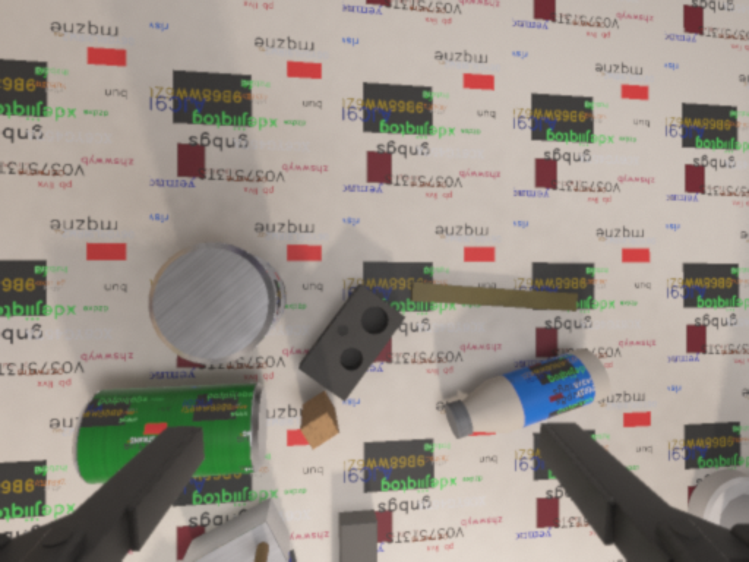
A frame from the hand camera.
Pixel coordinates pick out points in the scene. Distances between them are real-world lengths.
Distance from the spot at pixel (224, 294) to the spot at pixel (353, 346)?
12.8 centimeters
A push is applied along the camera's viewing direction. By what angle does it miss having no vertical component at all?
82 degrees
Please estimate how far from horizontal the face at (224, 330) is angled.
0 degrees
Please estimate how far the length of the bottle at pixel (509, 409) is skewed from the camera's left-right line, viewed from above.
16 degrees
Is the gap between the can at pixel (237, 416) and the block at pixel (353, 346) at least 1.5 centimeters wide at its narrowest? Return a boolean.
true
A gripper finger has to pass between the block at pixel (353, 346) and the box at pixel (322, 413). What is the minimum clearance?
0.6 centimeters
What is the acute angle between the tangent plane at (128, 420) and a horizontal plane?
33 degrees
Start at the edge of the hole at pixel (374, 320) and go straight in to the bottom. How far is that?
2.1 centimeters
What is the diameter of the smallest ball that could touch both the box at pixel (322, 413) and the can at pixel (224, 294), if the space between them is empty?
6.8 centimeters
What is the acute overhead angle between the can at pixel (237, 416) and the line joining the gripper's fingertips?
0 degrees
